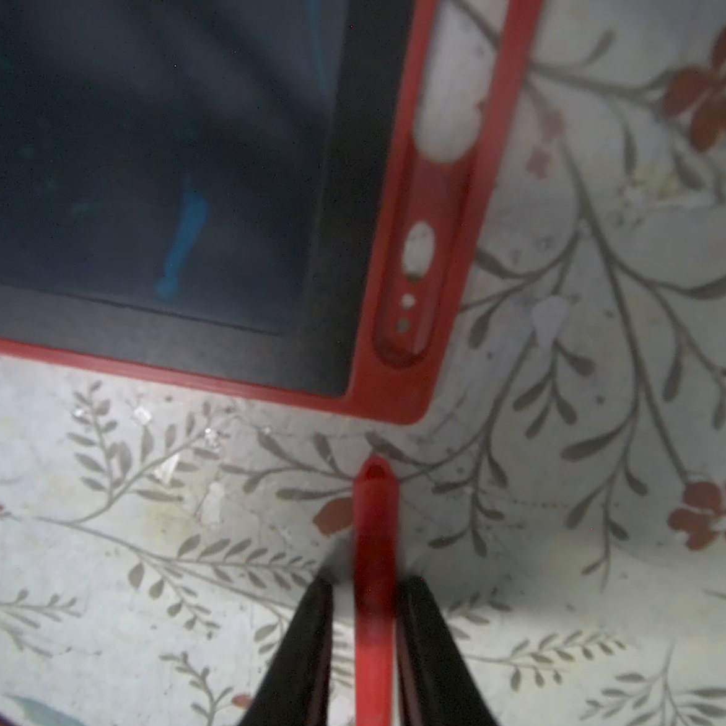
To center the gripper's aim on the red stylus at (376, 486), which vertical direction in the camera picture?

up

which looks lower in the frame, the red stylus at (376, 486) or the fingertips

the fingertips

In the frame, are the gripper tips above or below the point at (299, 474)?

below

